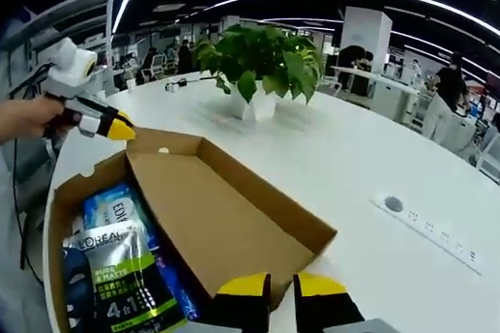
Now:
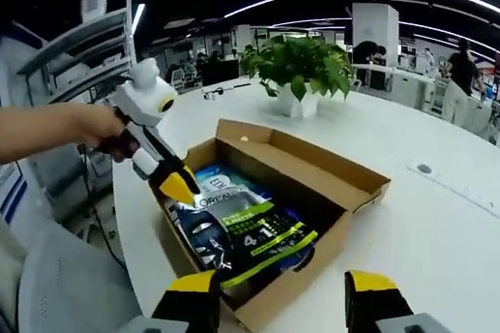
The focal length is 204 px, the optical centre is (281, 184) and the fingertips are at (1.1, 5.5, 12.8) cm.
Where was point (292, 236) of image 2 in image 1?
[159, 318]
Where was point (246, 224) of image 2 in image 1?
[117, 285]
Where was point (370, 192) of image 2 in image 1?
[310, 247]
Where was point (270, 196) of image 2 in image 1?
[157, 245]
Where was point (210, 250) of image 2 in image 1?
[76, 312]
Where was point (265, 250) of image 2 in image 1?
[126, 329]
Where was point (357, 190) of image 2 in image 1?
[293, 241]
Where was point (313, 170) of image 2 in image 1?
[234, 203]
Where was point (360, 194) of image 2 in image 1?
[295, 249]
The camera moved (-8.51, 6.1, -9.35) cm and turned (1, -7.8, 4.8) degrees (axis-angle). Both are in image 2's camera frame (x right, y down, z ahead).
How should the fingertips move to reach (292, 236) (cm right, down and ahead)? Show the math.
Same point in image 1: (159, 318)
Lens distortion: too large to triangulate
Depth ≈ 22.0 cm
Right of the camera ≈ 1.2 cm
Down from the camera ≈ 5.8 cm
From the fingertips = (right, down, depth) − fingertips = (1.2, 5.8, 22.0) − (1.1, 5.5, 12.8) = (0.1, 0.3, 9.2) cm
Between the fingers? no
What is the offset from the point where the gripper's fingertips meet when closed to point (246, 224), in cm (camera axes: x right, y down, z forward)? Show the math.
Same point in image 1: (117, 285)
Lens distortion: too large to triangulate
Depth ≈ 23.6 cm
Right of the camera = (x − centre x) × depth / focal length = (246 − 281) × 23.6 / 204 = -4.0 cm
Down from the camera = (y − centre y) × depth / focal length = (224 − 184) × 23.6 / 204 = 4.6 cm
From the fingertips = (right, down, depth) − fingertips = (-4.0, 4.6, 23.6) − (1.1, 5.5, 12.8) = (-5.1, -0.9, 10.8) cm
Between the fingers? no
